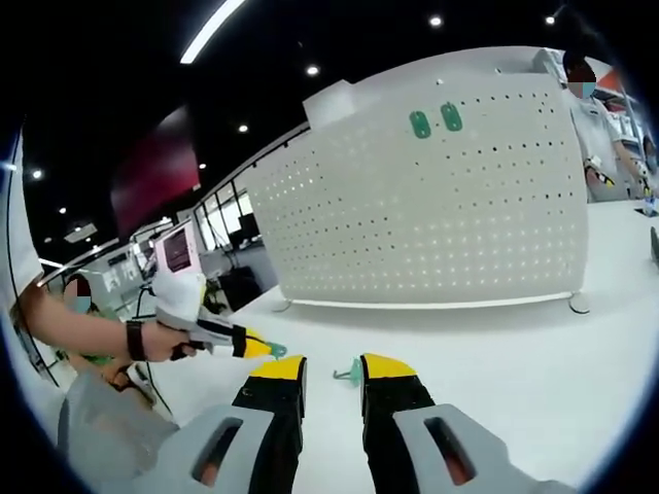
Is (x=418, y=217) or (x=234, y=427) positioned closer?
(x=234, y=427)

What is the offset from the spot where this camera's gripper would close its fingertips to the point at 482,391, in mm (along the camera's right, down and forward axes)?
(159, 102, 40)

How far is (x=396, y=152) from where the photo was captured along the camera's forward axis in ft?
1.012

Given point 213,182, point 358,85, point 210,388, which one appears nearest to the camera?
point 210,388

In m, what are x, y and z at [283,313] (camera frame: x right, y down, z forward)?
(-0.128, 0.153, 0.542)

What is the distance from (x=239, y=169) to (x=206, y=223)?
1.938 m

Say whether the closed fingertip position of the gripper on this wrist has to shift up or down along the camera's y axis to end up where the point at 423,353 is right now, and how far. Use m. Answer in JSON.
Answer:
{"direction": "down", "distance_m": 0.088}

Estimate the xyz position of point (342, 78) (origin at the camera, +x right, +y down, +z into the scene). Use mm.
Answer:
(134, -2547, 2392)

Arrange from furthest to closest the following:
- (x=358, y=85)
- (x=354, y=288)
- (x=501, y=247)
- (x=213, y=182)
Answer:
1. (x=213, y=182)
2. (x=358, y=85)
3. (x=354, y=288)
4. (x=501, y=247)

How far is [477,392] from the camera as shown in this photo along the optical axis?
0.559 feet

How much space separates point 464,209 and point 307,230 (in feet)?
1.036

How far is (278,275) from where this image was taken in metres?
0.586

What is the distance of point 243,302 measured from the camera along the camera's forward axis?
2.612 m

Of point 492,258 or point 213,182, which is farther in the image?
point 213,182

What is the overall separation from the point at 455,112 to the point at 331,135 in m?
0.221

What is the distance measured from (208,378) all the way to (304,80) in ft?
11.372

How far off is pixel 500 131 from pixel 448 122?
0.084 m

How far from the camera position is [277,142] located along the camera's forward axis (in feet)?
12.586

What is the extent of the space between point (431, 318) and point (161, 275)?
421 mm

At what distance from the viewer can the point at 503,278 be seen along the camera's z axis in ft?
0.917

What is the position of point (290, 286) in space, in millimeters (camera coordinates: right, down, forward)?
(-113, 86, 574)

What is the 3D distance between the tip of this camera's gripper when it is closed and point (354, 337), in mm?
257

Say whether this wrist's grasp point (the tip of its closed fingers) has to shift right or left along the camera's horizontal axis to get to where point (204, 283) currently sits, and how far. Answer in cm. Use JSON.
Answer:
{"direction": "left", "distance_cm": 18.7}

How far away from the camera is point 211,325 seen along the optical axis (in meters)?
0.276

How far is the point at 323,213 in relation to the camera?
16.91 inches

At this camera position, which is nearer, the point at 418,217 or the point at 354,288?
the point at 418,217

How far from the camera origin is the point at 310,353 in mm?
355
